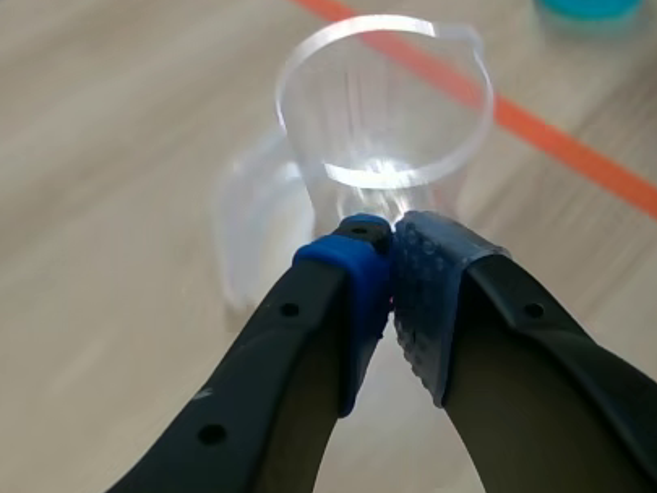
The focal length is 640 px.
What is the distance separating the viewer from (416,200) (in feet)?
0.869

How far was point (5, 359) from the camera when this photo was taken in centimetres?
30.9

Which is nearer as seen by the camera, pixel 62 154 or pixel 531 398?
pixel 531 398

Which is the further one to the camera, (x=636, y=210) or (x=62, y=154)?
(x=62, y=154)

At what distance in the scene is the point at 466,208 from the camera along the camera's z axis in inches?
13.47

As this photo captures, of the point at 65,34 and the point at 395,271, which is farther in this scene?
the point at 65,34

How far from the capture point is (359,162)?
0.355m

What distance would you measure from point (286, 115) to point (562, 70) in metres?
0.216

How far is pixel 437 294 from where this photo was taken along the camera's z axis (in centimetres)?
9.0

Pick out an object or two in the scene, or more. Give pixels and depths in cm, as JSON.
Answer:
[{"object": "empty cup", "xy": [385, 124], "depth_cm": 33.6}]

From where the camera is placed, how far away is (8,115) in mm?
406

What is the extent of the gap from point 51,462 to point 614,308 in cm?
26.5

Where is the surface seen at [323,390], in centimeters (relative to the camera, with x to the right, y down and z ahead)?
(-0.1, 1.9, 8.5)

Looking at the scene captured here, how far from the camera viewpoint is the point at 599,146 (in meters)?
0.361

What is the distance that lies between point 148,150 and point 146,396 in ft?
0.508

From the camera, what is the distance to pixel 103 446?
0.282 meters

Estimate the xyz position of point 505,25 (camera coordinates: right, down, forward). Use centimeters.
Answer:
(12.1, -15.2, 42.7)

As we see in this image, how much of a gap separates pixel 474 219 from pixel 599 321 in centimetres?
8.0
